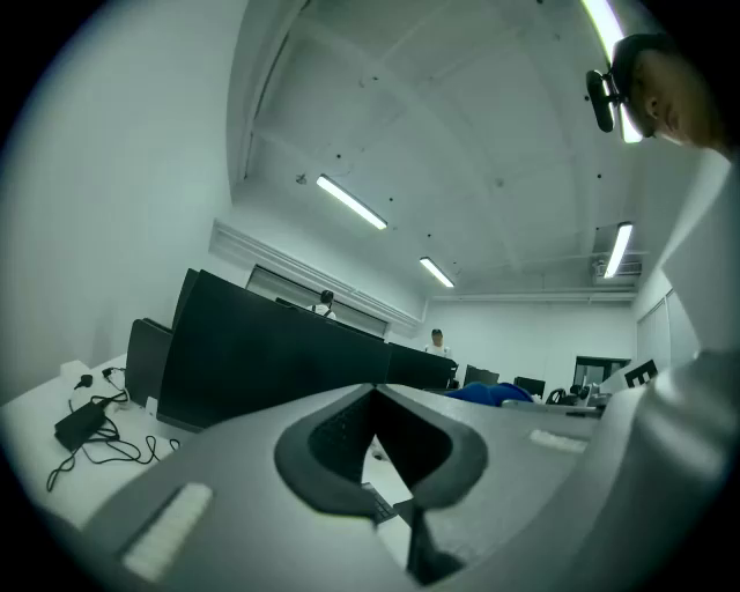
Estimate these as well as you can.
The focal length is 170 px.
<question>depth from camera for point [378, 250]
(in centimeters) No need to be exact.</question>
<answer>approx. 404 cm</answer>
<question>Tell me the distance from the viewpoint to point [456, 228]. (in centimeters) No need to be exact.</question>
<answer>approx. 278 cm</answer>
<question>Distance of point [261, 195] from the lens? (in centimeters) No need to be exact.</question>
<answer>approx. 267 cm</answer>
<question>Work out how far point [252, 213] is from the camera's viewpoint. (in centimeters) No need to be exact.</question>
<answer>approx. 258 cm</answer>
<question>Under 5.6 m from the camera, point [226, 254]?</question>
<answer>yes</answer>
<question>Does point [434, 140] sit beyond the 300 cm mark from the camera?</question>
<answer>no</answer>
